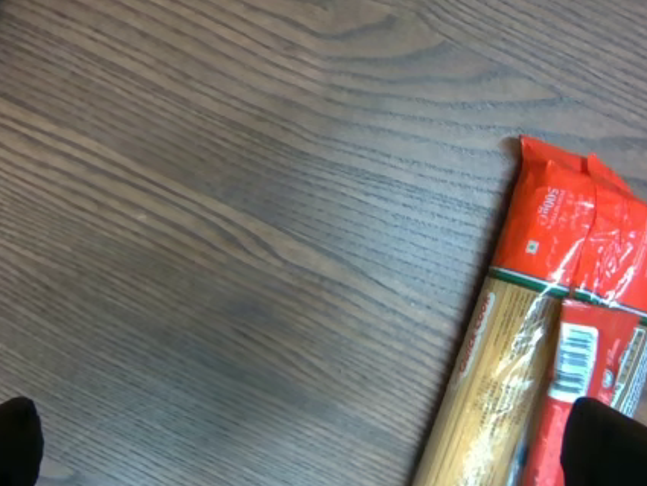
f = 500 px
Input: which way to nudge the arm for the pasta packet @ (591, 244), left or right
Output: I'd say right.
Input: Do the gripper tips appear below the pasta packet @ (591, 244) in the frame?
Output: Yes.
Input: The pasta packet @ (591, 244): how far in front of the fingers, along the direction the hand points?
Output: Roughly 12.4 centimetres ahead of the tips.
